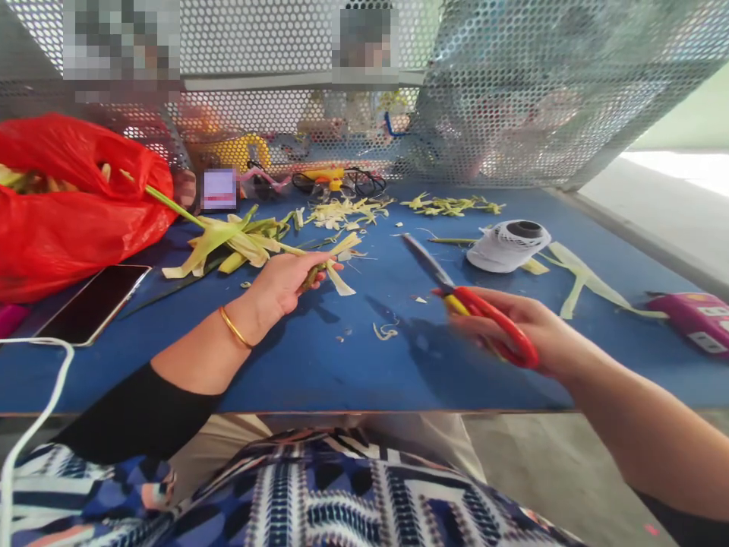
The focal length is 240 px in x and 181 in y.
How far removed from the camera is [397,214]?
0.53 m

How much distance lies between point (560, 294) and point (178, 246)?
0.63 m

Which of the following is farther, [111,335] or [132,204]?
[132,204]

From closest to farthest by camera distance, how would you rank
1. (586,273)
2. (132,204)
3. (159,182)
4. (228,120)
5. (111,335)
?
(111,335) → (132,204) → (159,182) → (586,273) → (228,120)

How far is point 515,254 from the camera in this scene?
1.274 feet

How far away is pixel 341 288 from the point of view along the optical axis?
29.7cm

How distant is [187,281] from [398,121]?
819 mm

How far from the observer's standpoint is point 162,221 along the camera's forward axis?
1.023ft

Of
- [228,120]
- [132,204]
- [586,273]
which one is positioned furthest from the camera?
[228,120]

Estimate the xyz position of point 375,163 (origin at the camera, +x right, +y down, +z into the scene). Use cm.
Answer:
(2.1, -35.6, 60.5)

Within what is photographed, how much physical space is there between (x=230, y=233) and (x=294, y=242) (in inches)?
4.49

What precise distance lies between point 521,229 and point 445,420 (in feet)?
1.19

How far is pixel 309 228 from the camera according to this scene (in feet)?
1.50

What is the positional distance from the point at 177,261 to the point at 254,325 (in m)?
0.28

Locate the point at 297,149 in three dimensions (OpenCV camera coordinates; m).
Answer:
(-0.217, -0.529, 0.744)

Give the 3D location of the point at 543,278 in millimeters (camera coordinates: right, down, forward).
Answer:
(264, 10, 437)

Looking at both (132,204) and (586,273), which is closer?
(132,204)

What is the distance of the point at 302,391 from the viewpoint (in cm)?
25.2

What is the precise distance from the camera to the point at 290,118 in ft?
2.94

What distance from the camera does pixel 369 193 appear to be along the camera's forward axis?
0.59 metres

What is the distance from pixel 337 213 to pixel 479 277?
0.30 metres

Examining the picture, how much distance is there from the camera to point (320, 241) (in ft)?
1.42

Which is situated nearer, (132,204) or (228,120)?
(132,204)
